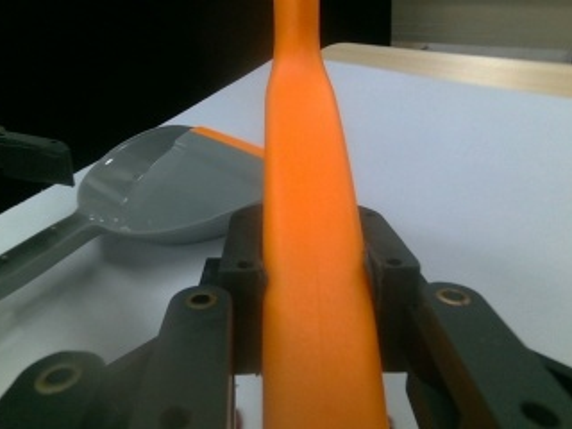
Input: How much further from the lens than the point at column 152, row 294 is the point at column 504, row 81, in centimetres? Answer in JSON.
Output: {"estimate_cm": 13.2}
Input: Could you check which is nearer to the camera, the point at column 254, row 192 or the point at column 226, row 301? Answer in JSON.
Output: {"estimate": "point at column 226, row 301"}
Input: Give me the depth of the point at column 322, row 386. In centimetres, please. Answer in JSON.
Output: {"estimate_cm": 6.7}
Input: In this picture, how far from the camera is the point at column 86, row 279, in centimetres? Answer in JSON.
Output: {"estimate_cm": 26.6}
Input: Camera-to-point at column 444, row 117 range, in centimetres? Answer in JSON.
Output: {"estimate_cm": 32.0}
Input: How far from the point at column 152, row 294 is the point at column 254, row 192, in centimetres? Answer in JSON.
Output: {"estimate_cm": 10.5}
